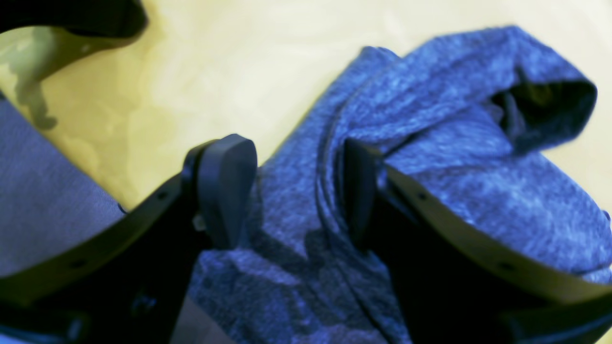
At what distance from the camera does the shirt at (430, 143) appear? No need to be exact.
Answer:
About 14 centimeters.
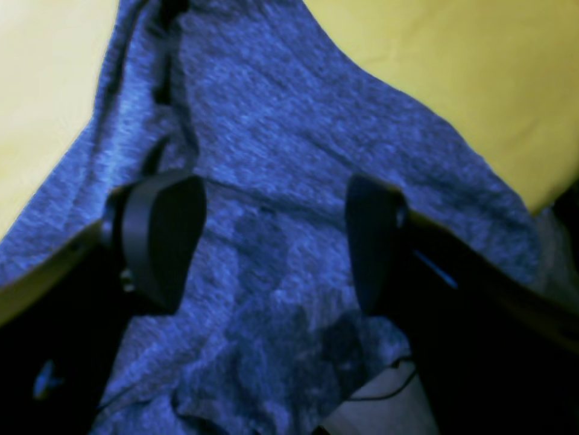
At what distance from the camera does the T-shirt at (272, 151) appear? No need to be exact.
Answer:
About 17 centimeters.
